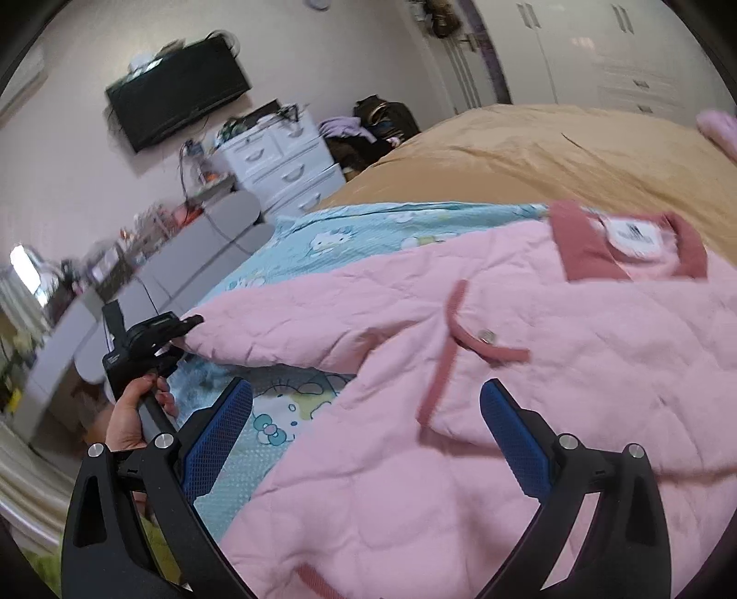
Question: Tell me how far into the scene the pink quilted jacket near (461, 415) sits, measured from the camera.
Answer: Approximately 17.2 cm.

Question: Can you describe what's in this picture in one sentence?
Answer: A pink quilted jacket is spread out on a bed in a bedroom, with gripper jaws in the foreground and a hand at the left holding another black gripper device at the end of a sleeve.

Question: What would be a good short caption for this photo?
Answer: A pink jacket laid out on a bed, ready to be handled by grippers.

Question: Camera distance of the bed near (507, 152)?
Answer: Approximately 57.4 cm.

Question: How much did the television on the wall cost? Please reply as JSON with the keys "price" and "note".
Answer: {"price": null, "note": "The photo doesn't show what the television cost, so I can't tell."}

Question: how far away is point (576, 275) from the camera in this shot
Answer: Approximately 22.5 cm.

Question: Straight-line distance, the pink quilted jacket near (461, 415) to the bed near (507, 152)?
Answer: Approximately 67.1 cm.

